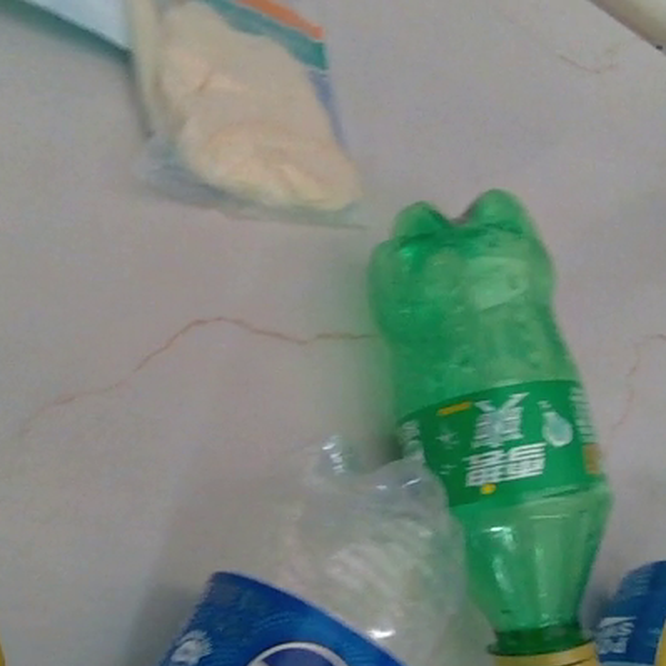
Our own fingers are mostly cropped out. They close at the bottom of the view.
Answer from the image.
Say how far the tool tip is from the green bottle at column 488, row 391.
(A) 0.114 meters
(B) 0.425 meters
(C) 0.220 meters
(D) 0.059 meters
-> A
